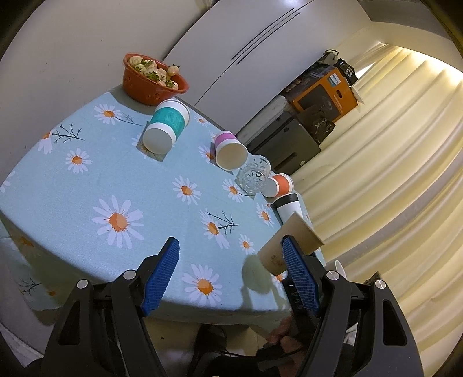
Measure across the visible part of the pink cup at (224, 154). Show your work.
True size: about 7.3 cm
Edge pixels: (216, 163), (238, 141)
Apparent size = sqrt((238 - 216)^2 + (163 - 141)^2) = 31 px
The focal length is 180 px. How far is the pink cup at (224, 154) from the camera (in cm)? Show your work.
Depth = focal length * true size / apparent size = 180 * 7.3 / 31 = 42.4 cm
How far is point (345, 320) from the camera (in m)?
0.044
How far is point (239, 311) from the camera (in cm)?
22.6
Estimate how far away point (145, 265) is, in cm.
8.1
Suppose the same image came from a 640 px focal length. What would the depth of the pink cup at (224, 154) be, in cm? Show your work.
Depth = focal length * true size / apparent size = 640 * 7.3 / 31 = 150.7 cm
